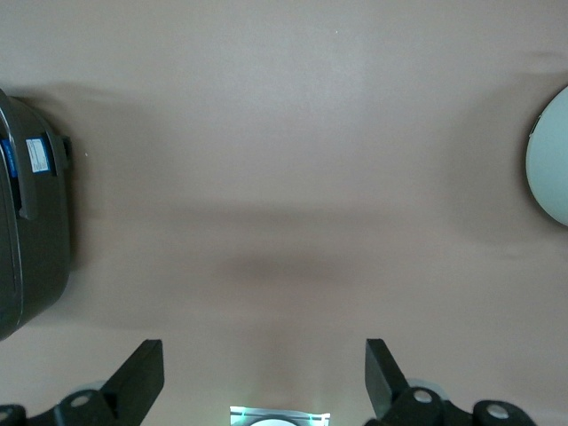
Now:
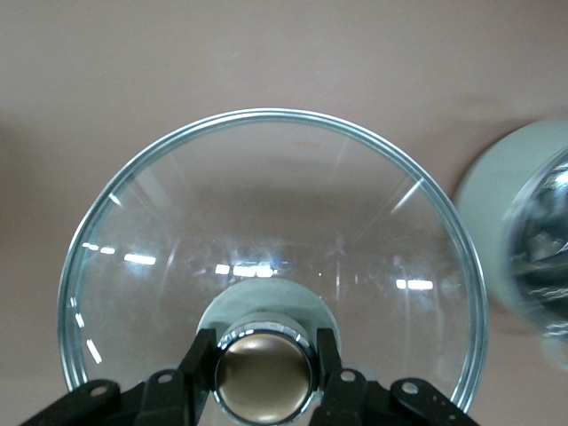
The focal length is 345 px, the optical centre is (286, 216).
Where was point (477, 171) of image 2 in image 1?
[554, 111]
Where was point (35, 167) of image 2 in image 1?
[166, 139]
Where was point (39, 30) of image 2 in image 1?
[173, 23]
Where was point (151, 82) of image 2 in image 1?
[266, 58]
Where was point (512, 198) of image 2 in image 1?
out of view
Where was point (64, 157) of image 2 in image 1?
[191, 129]
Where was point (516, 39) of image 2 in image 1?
out of view
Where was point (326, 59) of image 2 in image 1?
[414, 28]
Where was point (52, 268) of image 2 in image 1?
[179, 228]
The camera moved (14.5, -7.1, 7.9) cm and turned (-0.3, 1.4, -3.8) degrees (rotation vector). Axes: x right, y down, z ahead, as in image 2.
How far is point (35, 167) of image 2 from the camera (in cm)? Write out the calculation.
Same point in image 1: (166, 139)
Lens distortion: small
With the camera's turn undone = (166, 139) rotated by (0.3, -1.4, 3.8) degrees = (162, 128)
Shift in x = 162 − 35 = 127 px
Pixels from centre = 162 − 286 = -124 px
Depth = (focal length × move right − pixels from centre × move ahead) / shift = (345 × 14.5 − (-124) × 7.9) / 127 = (5002.5 − (-979.6)) / 127 = 5982.1 / 127 = 47.1 cm
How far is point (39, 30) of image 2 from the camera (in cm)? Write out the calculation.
Same point in image 1: (173, 23)
Lens distortion: small
With the camera's turn undone = (173, 23) rotated by (0.3, -1.4, 3.8) degrees = (177, 12)
Shift in x = 177 − 39 = 138 px
Pixels from centre = 177 − 286 = -109 px
Depth = (focal length × move right − pixels from centre × move ahead) / shift = (345 × 14.5 − (-109) × 7.9) / 138 = (5002.5 − (-861.1)) / 138 = 5863.6 / 138 = 42.5 cm
